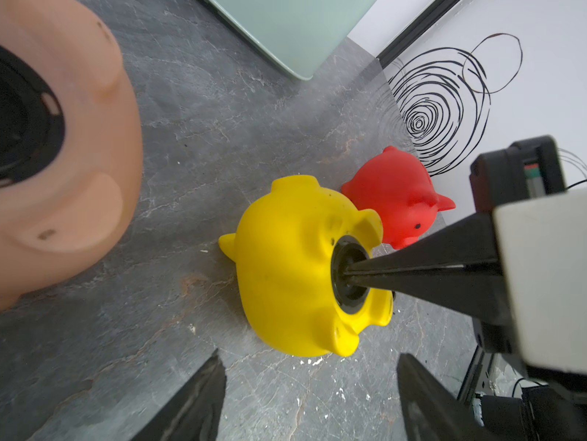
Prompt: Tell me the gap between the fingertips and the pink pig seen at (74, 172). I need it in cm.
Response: Roughly 10.2 centimetres.

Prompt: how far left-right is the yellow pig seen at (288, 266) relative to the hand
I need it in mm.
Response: 12 millimetres left, more or less.

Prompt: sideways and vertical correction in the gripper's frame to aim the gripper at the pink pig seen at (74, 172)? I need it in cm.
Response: To center the pink pig seen at (74, 172) on the tool axis, the gripper moves 7.7 centimetres left and 6.6 centimetres up.

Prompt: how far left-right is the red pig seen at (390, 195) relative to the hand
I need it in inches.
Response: 3.7 inches right to line up with the red pig seen at (390, 195).

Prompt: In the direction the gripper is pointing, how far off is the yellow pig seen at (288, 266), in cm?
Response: Looks like 4.9 centimetres.

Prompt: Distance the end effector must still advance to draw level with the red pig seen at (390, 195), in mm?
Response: Still 210 millimetres.

